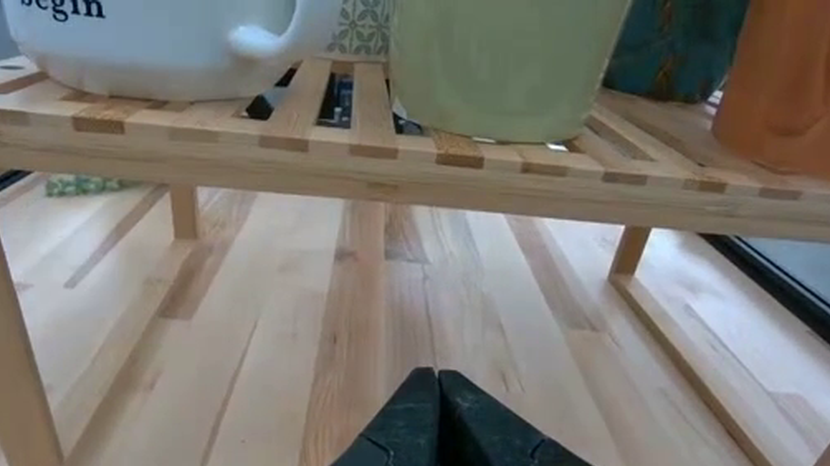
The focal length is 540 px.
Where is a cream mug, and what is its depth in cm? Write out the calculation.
Location: (176, 50)
Opposite edges: (22, 50), (321, 50)
Span in the image = 321 - 22 = 299 px
Actual span ≈ 10.2 cm
Distance = focal length * actual span / span in the image = 540 * 10.2 / 299 = 18.4 cm
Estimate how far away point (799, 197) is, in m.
0.188
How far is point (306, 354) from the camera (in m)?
0.366
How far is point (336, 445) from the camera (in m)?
0.299
